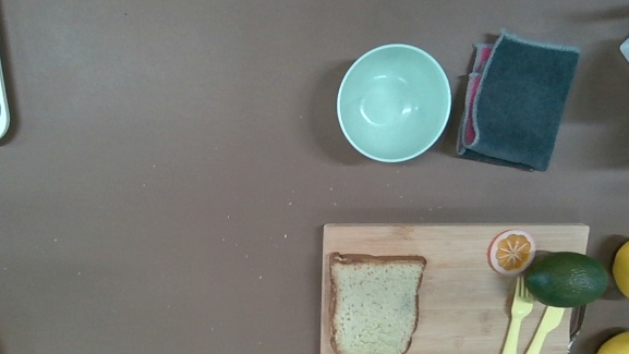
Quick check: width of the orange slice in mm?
To fit around the orange slice, the fingers should spread 59 mm.
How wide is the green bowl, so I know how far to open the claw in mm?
The real-world width of the green bowl is close to 116 mm.
